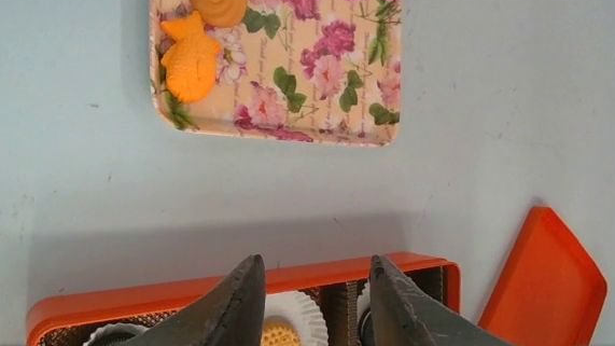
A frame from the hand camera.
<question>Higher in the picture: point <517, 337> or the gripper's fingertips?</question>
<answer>The gripper's fingertips.</answer>
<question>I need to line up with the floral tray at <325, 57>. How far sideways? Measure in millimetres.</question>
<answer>Right: 6 millimetres.</answer>
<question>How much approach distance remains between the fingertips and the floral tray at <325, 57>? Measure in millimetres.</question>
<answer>~258 millimetres.</answer>
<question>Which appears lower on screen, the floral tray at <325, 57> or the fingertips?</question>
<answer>The fingertips.</answer>
